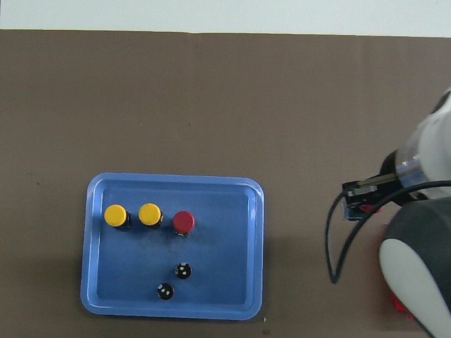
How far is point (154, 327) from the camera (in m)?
0.838
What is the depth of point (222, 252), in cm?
84.6
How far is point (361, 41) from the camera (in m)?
0.892
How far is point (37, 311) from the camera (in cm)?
84.1
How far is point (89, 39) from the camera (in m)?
0.890
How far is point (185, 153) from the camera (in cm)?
87.7
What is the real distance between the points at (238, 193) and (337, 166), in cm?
20.6
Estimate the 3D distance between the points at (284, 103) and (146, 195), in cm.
33.0
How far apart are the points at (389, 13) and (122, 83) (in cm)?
56.3
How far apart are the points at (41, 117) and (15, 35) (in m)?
0.176
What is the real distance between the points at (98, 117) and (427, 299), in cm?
70.3
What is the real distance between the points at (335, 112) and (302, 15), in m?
0.218
